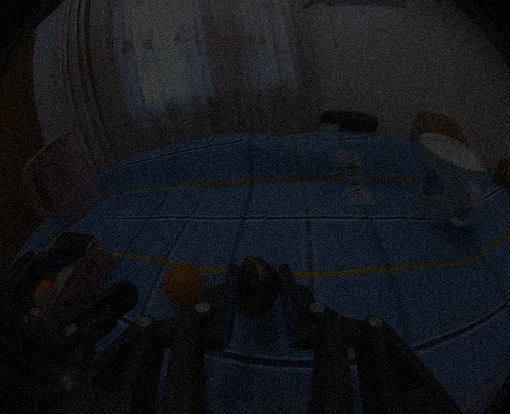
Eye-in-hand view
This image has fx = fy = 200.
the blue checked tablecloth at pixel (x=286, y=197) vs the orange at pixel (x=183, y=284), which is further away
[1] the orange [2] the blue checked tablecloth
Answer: 2
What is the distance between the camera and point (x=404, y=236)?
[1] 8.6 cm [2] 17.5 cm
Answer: 2
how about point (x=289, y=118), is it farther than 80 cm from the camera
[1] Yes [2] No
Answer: 1
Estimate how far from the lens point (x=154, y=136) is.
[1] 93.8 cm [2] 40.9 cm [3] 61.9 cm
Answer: 1
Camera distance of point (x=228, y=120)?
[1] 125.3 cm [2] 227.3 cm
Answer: 1
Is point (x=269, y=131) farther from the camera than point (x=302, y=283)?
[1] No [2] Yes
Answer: 2
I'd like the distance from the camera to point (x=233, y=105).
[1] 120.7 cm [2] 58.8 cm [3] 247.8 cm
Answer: 1
